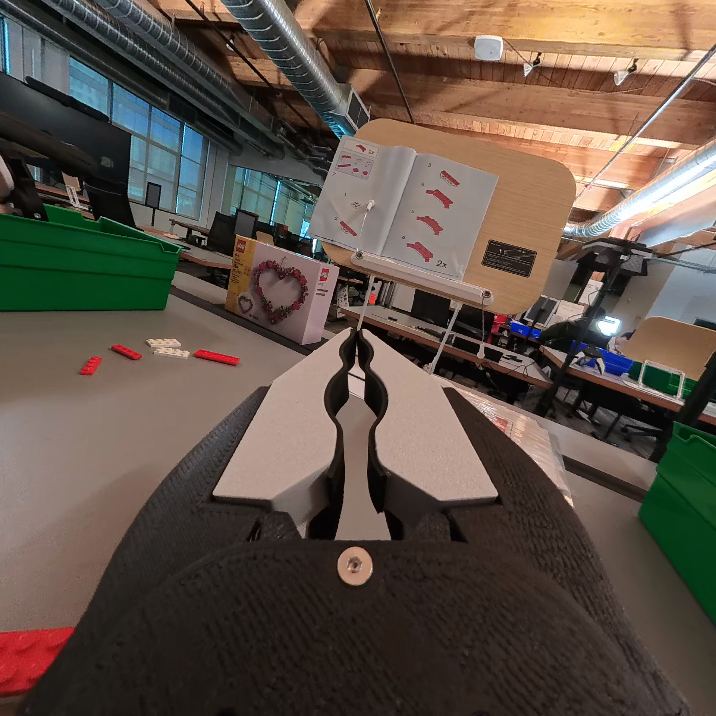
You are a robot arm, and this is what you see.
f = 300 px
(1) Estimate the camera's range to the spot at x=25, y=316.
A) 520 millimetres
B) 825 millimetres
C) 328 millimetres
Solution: C
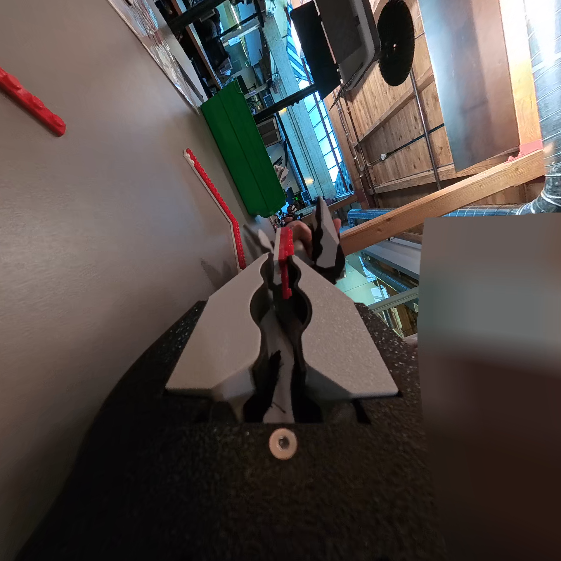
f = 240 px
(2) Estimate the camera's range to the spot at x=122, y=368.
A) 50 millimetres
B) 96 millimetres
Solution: B
